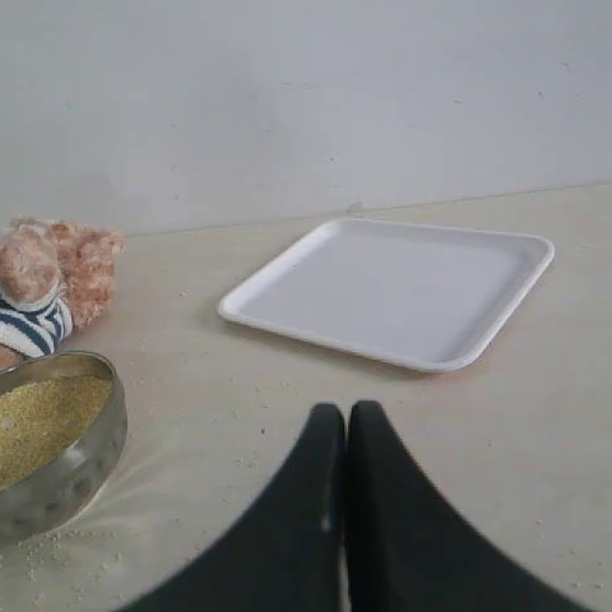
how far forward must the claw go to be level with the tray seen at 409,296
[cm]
39.0
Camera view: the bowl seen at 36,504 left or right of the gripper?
left
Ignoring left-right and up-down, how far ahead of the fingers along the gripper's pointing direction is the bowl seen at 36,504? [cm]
18.7
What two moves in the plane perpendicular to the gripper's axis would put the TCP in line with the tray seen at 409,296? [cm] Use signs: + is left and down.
(-5.7, 12.7)
